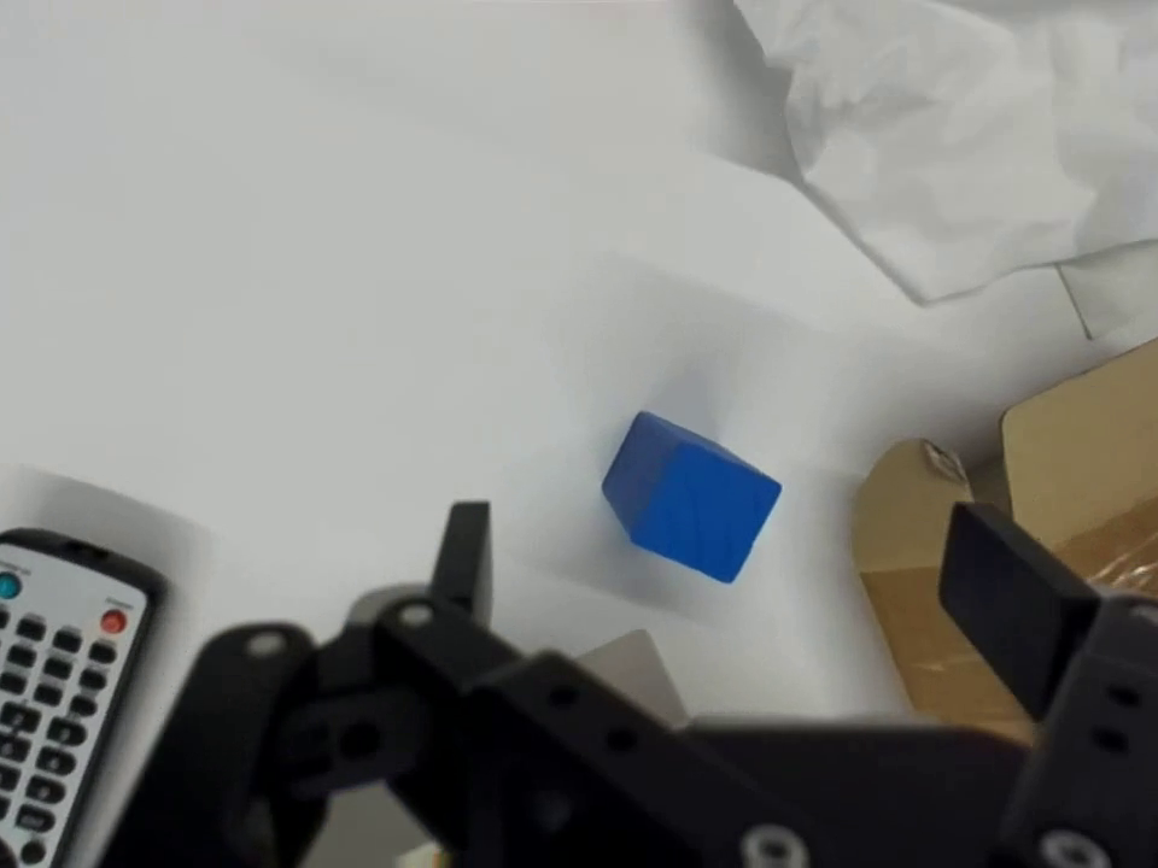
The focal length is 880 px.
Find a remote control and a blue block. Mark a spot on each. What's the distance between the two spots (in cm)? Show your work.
Remote control: pixel (19, 723), depth ≈ 24.9 cm
Blue block: pixel (705, 504), depth ≈ 22.0 cm
Gap in the image plane ≈ 19.8 cm
Depth gap = 24.9 − 22.0 = 2.9 cm
Straight-line distance = √(gap in the image plane² + depth gap²) = √(19.8² + 2.9²) = 20.0 cm
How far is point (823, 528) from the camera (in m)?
0.29
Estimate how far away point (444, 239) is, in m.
0.26
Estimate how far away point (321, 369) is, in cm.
26.2
